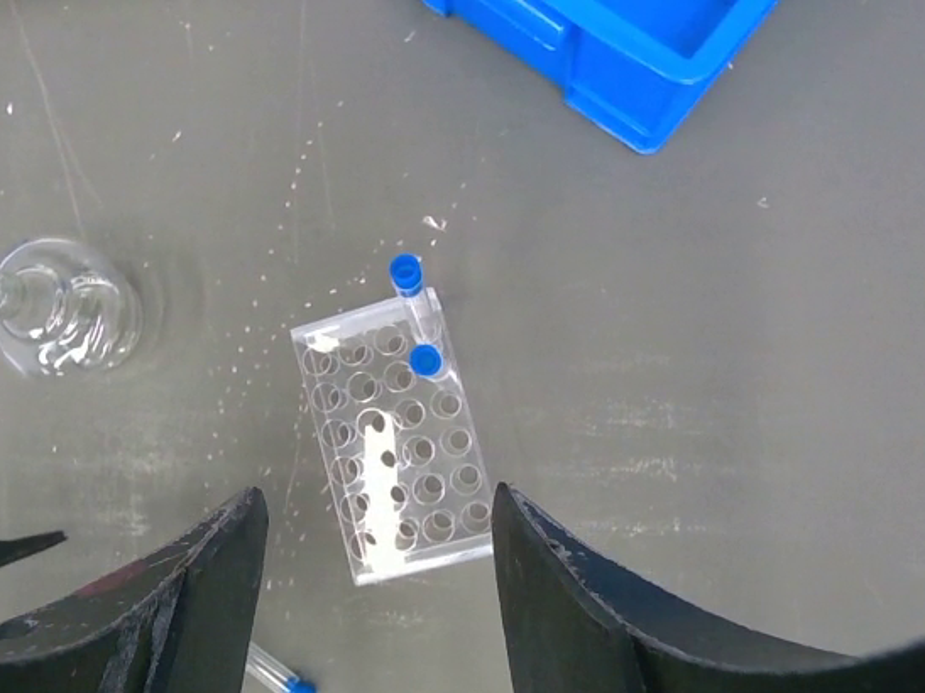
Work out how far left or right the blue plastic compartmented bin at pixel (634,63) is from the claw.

Right 4.2 in.

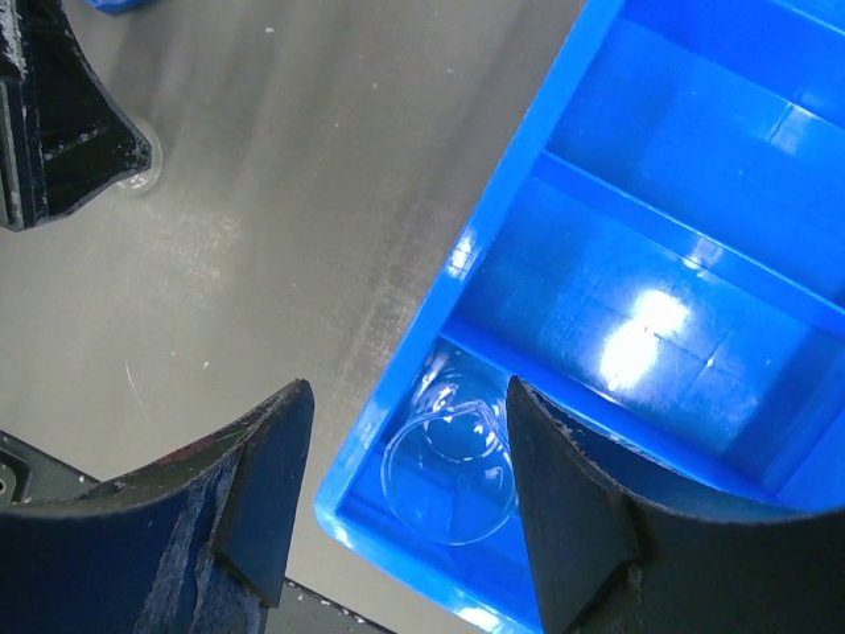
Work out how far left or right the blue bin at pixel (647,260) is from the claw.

Right 4.5 in.

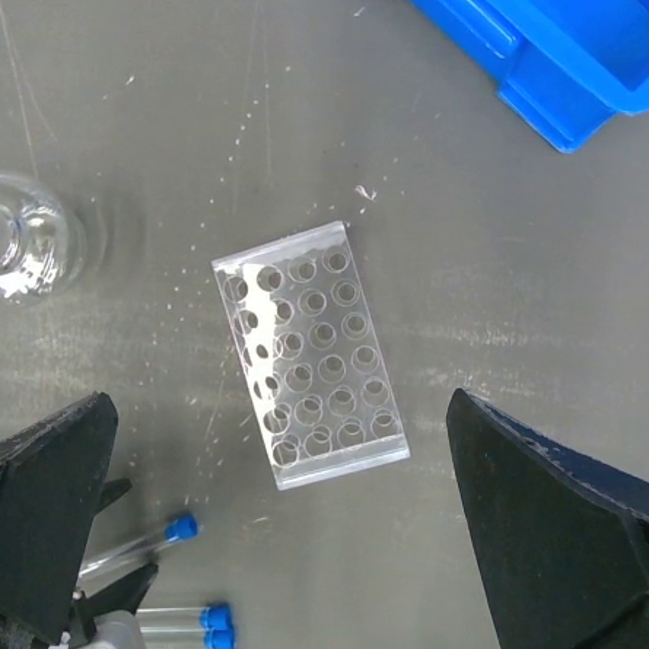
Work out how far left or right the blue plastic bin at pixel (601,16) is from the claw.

Right 6.9 in.

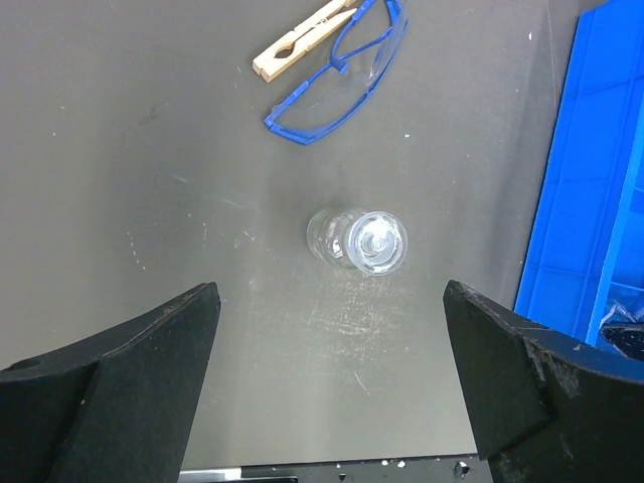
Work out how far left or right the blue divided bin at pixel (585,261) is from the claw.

Right 8.2 in.

